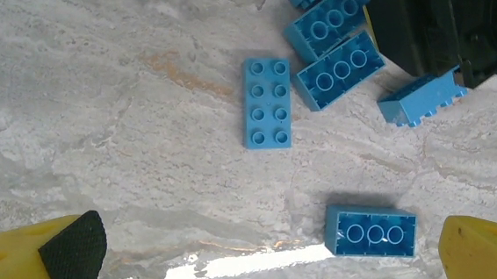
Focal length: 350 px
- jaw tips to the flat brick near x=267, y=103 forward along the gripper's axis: 15.0 cm
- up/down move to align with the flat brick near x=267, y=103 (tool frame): 3.1 cm down
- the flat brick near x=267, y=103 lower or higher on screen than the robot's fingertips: higher
